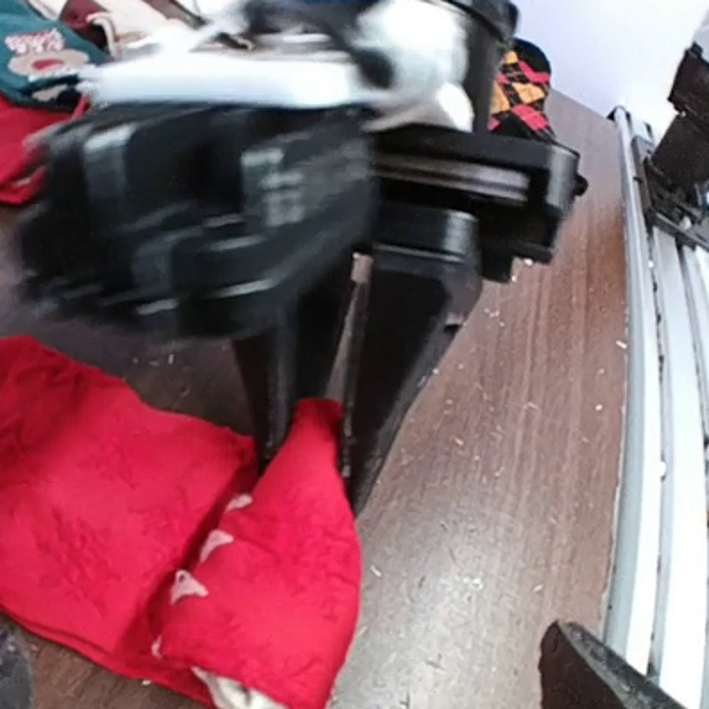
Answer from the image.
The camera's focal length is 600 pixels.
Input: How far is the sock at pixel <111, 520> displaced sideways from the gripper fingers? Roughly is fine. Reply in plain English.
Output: 5 cm left, approximately.
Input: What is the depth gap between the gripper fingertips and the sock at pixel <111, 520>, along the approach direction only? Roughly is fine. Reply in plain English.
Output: Something like 6 cm.
